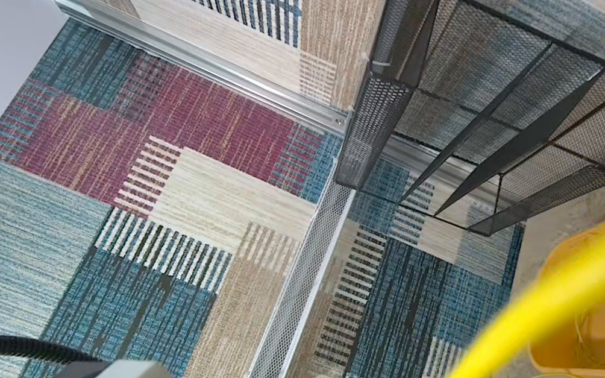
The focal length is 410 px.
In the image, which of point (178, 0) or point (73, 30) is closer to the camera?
point (178, 0)

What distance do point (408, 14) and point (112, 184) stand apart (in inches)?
22.62

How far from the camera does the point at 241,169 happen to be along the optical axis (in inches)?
32.17

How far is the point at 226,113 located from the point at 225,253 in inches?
10.07

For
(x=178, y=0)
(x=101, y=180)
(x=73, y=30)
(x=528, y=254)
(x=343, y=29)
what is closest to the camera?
(x=343, y=29)

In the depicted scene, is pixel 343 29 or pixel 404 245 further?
pixel 404 245

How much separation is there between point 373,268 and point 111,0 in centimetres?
63.5

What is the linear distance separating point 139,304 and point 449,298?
55.2 cm

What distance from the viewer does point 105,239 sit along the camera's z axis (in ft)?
2.516

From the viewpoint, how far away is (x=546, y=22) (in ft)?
1.491

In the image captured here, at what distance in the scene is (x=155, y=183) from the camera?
801 mm

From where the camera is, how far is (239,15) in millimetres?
699

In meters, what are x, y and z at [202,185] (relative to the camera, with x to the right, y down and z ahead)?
(-0.171, -0.001, 0.804)

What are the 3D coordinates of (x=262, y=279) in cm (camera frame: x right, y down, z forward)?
(-6.6, 15.6, 75.7)

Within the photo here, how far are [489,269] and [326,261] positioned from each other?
356 mm

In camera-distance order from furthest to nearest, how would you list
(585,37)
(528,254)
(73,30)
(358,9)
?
1. (73,30)
2. (528,254)
3. (358,9)
4. (585,37)

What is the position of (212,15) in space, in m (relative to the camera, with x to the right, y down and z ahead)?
(-0.133, -0.255, 0.732)

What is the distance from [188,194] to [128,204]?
9.6cm

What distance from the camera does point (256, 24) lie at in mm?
701

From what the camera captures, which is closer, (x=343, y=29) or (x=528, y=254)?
(x=343, y=29)

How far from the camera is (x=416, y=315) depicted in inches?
29.09

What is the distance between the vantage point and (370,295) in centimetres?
75.0

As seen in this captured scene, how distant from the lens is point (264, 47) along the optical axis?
74.5cm
